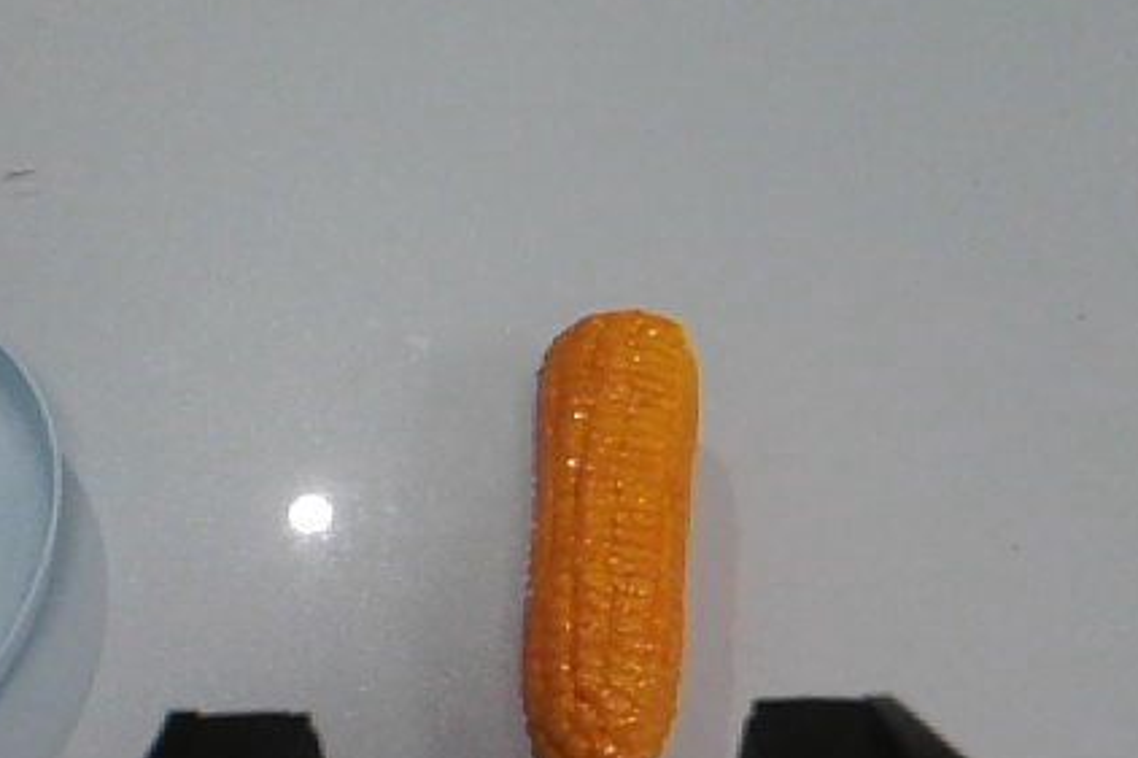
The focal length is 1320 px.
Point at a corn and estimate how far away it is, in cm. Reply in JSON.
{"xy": [613, 446], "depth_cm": 33.5}
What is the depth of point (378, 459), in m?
0.39
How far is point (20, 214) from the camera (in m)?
0.45
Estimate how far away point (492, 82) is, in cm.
47.5
